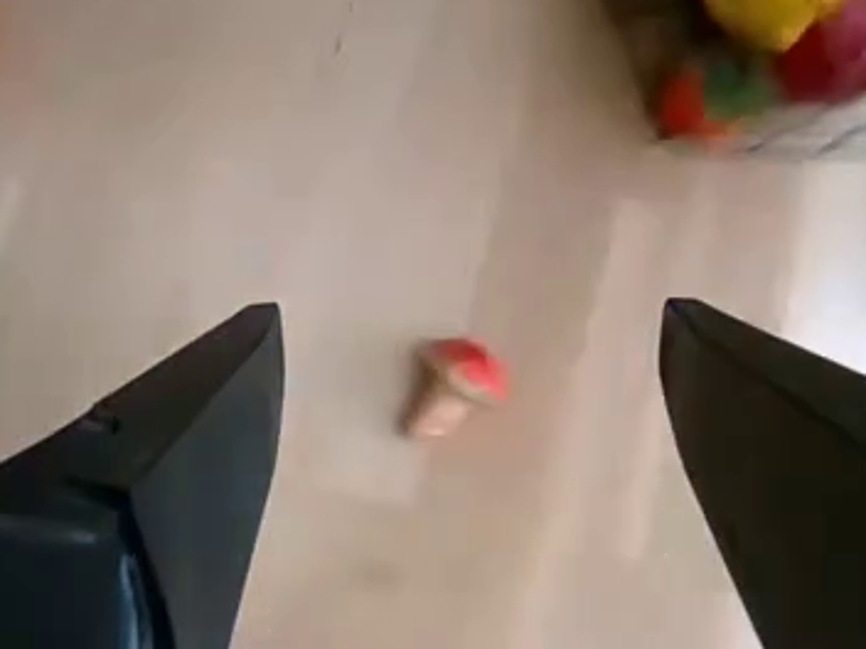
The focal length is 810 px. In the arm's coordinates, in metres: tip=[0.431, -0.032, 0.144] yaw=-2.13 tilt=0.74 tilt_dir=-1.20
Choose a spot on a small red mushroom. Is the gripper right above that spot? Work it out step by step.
Small red mushroom: pixel (444, 384)
Where the gripper would land: (184, 360)
Error right in the picture ≈ 0.077 m
Error up in the picture ≈ -0.007 m
Picture right, in the arm's axes = (cos(yaw), sin(yaw)) = (cos(-2.13), sin(-2.13)) = (-0.531, -0.848)
Picture up, in the arm's axes = (-sin(yaw), cos(yaw)) = (0.848, -0.531)
Move = error right * picture right + error up * picture up = 0.077 * (-0.531, -0.848) + (-0.007) * (0.848, -0.531) = (-0.047, -0.062) m
New position = tip + move = (0.431, -0.032) + (-0.047, -0.062) = (0.384, -0.094) m
Distance to move = sqrt((-0.047)^2 + (-0.062)^2) = 0.078 m
Lined up (within 0.02 m)? 0.078 >= 0.02, so no
